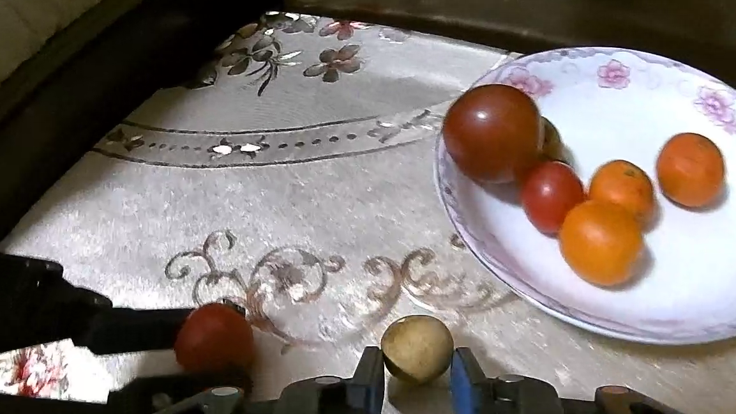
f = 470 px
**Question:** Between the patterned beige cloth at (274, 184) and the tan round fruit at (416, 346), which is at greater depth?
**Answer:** patterned beige cloth

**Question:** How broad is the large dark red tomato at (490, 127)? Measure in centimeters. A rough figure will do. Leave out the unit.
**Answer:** 4

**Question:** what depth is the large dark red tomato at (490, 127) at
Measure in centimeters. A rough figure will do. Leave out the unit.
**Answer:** 18

